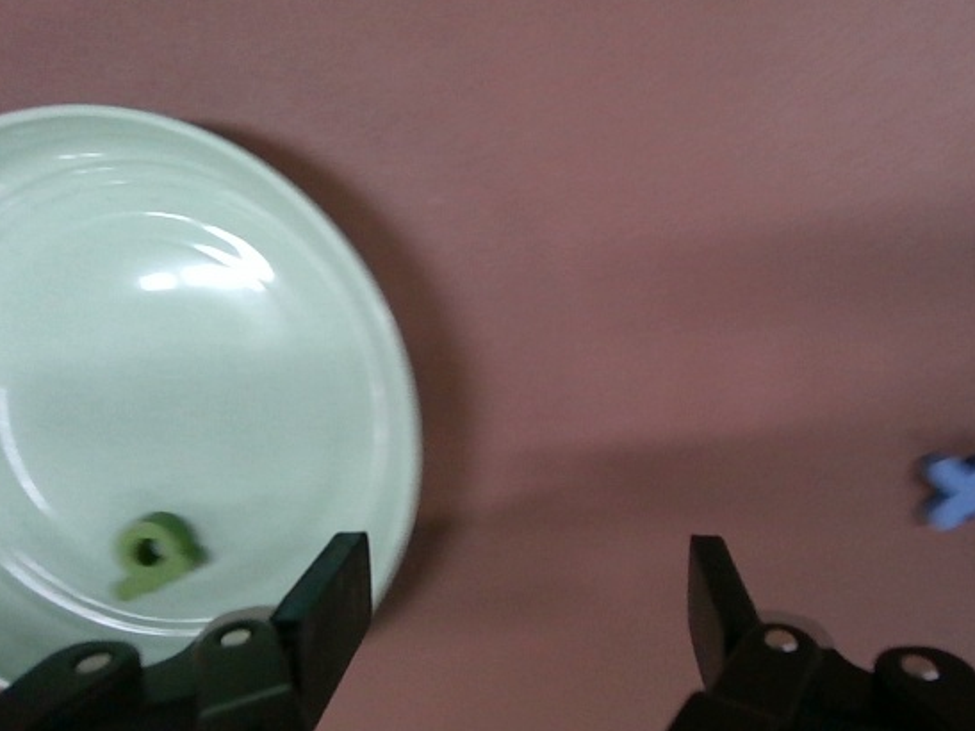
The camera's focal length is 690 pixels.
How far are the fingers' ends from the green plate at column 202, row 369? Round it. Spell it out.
fourteen centimetres
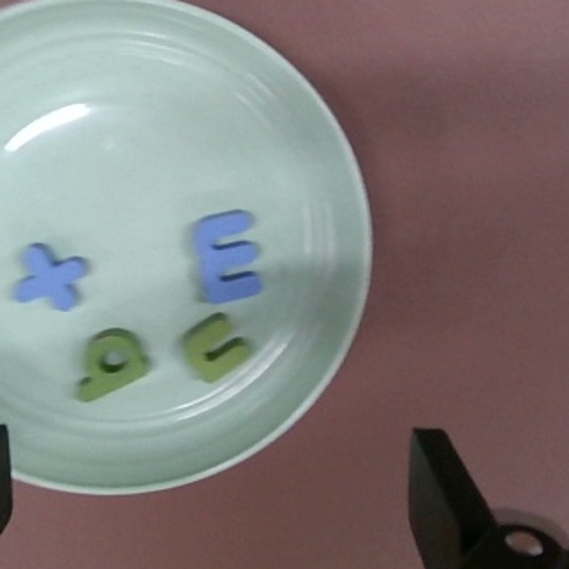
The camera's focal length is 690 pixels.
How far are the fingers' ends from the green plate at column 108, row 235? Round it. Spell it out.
fourteen centimetres
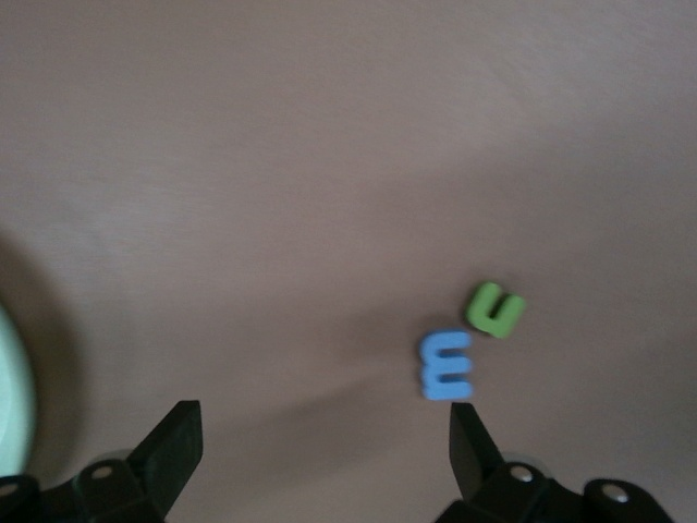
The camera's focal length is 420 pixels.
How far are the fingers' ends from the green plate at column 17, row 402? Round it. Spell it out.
fifteen centimetres
